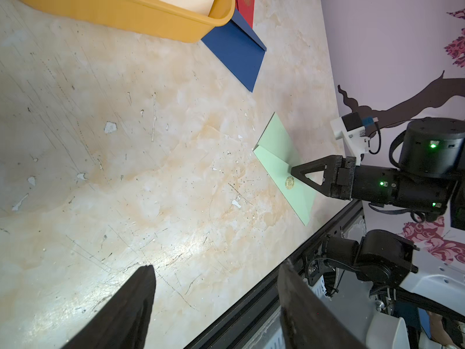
Distance from the fingertips to the light green envelope: 33.8 centimeters.
